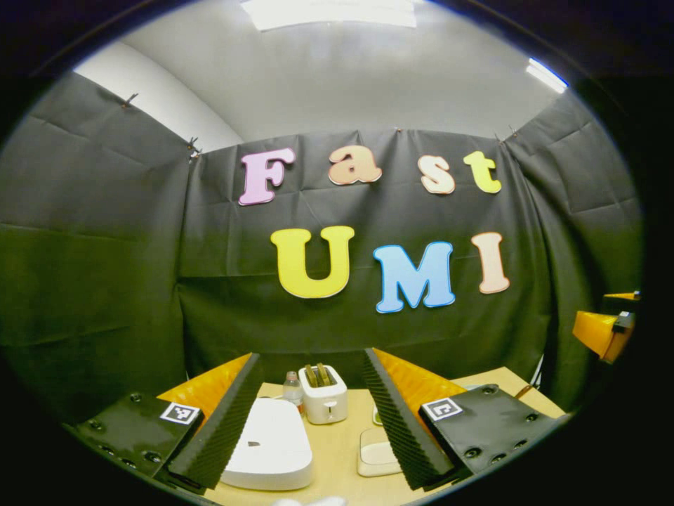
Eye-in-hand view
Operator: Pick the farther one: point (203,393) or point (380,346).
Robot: Point (380,346)
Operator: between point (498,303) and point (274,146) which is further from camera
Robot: Point (274,146)
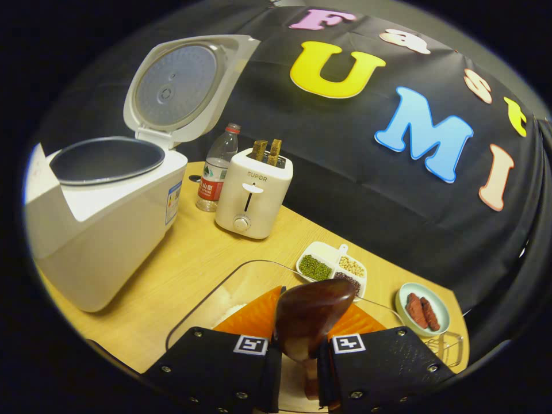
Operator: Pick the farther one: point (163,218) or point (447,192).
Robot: Point (447,192)
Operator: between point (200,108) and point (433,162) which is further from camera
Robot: Point (433,162)
